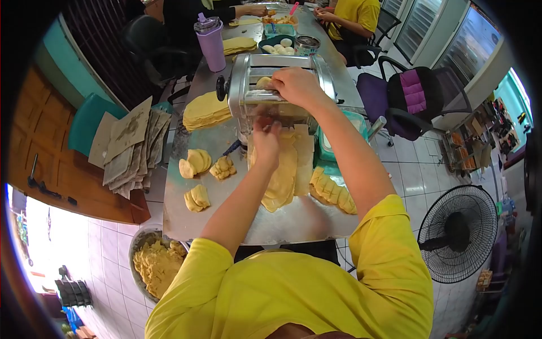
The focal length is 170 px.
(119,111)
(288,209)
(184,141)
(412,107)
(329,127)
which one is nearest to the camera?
(329,127)

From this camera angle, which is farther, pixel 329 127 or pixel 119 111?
pixel 119 111

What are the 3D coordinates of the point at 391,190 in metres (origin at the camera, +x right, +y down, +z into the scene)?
(0.203, 0.034, 0.248)

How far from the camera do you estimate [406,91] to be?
0.765 m

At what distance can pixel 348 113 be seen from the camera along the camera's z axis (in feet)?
1.514

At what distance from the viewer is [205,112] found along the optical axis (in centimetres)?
50.4

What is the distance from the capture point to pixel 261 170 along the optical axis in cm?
34.3

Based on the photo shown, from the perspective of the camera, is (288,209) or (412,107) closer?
(288,209)

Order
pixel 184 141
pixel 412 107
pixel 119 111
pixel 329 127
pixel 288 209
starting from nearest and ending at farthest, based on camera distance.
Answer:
1. pixel 329 127
2. pixel 288 209
3. pixel 184 141
4. pixel 412 107
5. pixel 119 111

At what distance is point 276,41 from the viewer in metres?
0.615

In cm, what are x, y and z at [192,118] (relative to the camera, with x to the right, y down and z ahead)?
(-26.3, -17.1, 49.9)

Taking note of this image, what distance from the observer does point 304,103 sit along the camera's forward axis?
0.283 m

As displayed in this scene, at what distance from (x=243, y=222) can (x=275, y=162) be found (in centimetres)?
13.9

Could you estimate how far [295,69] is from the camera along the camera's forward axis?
0.276 m

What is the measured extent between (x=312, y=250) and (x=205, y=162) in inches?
16.02

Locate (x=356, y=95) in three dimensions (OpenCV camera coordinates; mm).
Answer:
(338, -311, 603)

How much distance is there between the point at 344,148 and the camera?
0.883 feet

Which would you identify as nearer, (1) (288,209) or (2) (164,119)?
(1) (288,209)

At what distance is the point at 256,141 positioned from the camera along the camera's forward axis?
1.211 ft

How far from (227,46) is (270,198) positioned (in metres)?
0.708

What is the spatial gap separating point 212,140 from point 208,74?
352 mm

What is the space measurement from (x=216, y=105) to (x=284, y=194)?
1.156 ft

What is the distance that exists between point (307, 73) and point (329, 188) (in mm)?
284
